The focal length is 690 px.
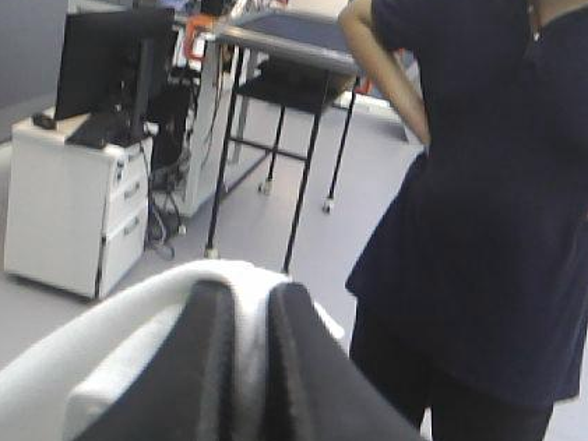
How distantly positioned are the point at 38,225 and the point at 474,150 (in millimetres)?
1890

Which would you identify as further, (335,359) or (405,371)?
(405,371)

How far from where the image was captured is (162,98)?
2.778m

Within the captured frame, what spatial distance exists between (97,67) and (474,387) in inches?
63.82

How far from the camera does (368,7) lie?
1.140m

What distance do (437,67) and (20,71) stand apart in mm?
3194

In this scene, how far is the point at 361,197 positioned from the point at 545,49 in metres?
3.038

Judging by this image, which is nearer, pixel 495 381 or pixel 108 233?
pixel 495 381

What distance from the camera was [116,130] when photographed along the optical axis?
7.897 ft

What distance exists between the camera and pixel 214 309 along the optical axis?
105 mm

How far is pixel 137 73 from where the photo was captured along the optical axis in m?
2.363

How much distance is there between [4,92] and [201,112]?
4.413 feet

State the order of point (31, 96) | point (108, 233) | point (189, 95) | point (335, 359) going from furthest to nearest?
point (31, 96) > point (189, 95) > point (108, 233) > point (335, 359)

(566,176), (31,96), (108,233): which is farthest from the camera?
(31,96)

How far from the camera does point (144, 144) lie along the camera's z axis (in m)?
2.547

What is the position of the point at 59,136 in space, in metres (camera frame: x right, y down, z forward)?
(-0.816, -0.291, 2.338)

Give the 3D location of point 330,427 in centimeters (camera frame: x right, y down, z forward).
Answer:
(0.4, 2.2, 7.8)

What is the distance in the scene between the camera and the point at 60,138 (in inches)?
91.76

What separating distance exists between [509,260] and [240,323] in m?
0.997

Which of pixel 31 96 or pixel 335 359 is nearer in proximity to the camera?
pixel 335 359

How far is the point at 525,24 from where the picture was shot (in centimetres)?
95.7

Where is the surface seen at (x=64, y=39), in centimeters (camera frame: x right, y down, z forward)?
(-70.8, -55.8, 205.3)

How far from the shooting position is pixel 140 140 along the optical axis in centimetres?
248.8
